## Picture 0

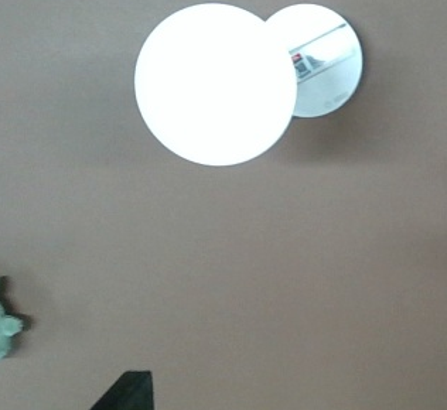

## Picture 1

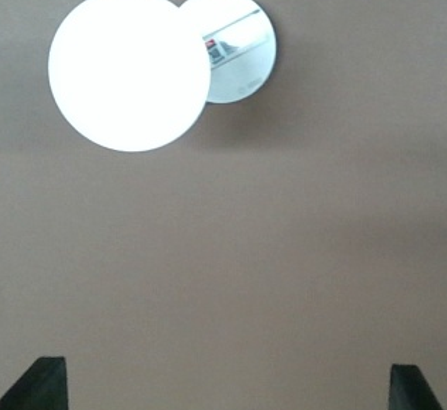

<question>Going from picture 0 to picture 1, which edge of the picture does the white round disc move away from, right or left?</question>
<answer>Right.</answer>
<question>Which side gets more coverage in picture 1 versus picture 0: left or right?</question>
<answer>Right.</answer>
